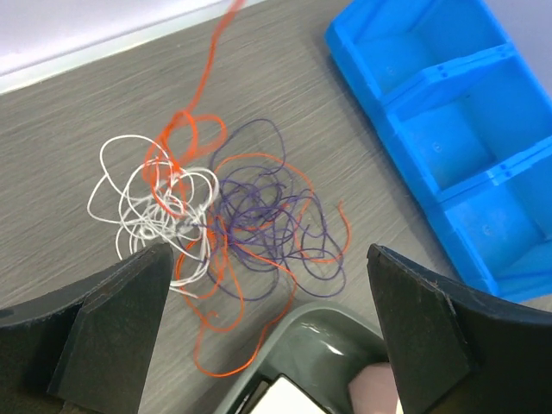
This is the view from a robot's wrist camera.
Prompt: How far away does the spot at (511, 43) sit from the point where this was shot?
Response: 508 millimeters

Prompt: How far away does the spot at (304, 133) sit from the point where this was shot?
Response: 486 millimeters

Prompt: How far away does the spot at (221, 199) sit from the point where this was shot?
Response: 420 millimeters

